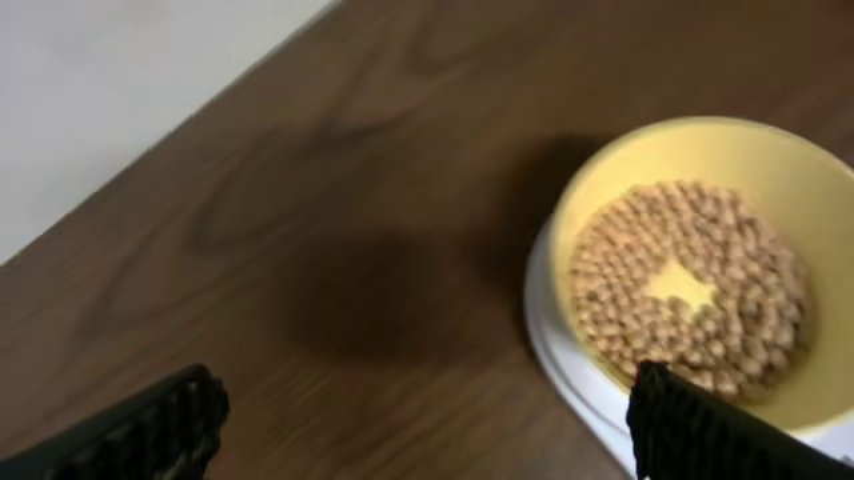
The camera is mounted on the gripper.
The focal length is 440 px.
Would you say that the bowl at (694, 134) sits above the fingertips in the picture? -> yes
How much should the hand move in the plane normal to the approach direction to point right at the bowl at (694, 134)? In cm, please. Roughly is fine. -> 11 centimeters to the right, 3 centimeters up
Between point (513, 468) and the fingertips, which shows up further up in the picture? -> the fingertips
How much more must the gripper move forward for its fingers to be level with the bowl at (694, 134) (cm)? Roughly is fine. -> 11 centimeters
